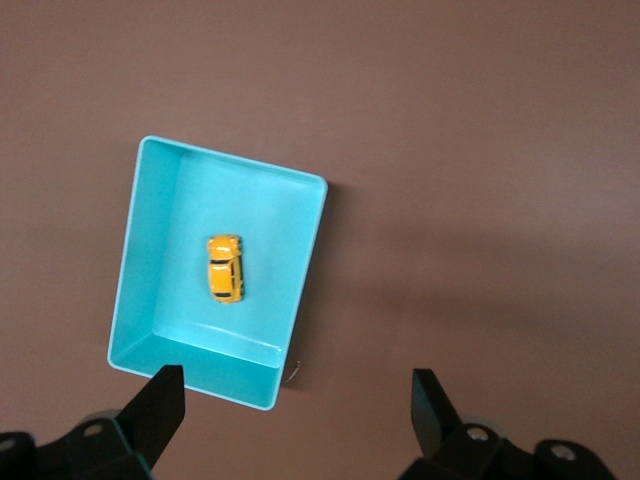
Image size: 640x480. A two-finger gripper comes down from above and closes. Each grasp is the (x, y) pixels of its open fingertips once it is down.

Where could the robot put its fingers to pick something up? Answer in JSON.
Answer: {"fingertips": [[203, 269], [253, 265]]}

